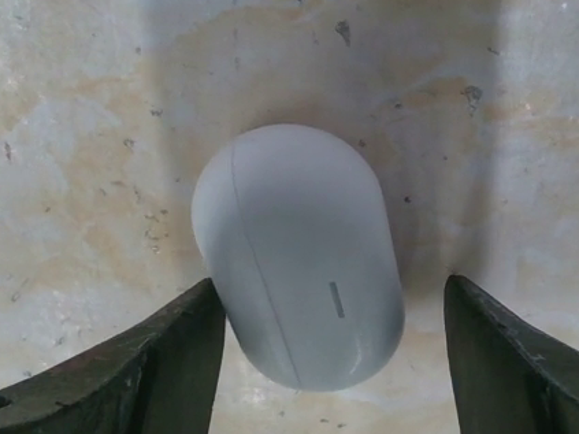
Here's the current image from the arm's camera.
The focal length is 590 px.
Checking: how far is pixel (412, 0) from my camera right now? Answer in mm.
That's 111 mm.
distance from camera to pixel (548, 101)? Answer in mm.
Pixel (548, 101) sits about 119 mm away.
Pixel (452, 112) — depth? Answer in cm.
It's about 12.2 cm away.
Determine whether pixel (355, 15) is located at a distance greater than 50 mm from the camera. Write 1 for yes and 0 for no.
1
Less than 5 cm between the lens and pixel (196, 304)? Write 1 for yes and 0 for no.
0
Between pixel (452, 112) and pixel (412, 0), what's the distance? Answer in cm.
They're about 2.5 cm apart.
